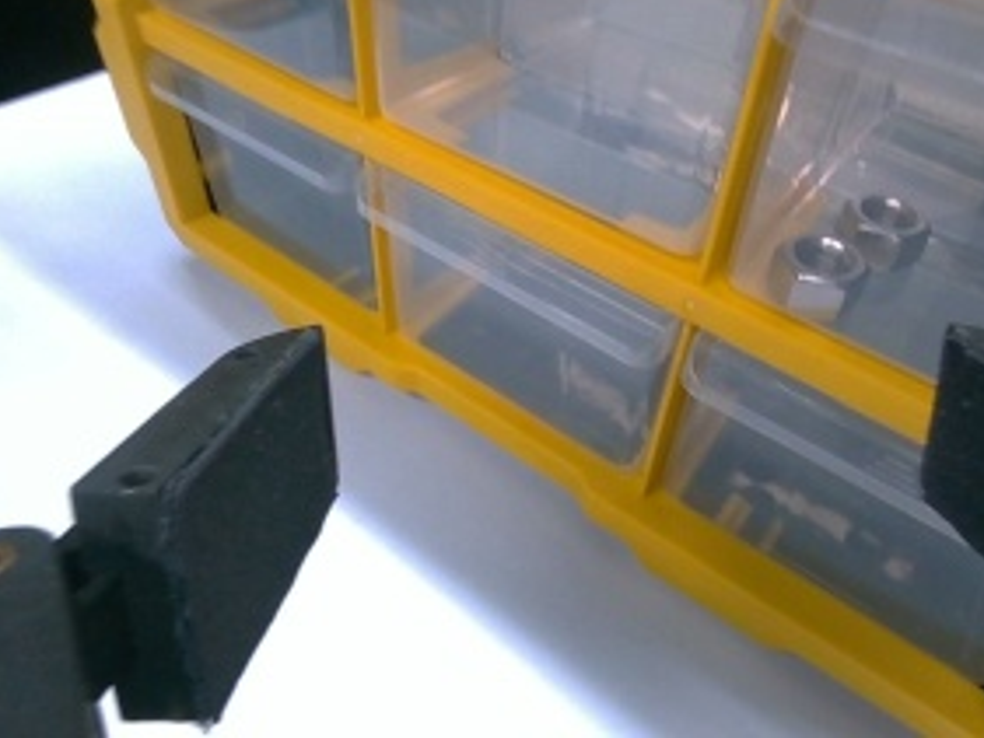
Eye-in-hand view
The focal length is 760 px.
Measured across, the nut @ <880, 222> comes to 2 centimetres.
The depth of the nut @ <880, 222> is 16 centimetres.
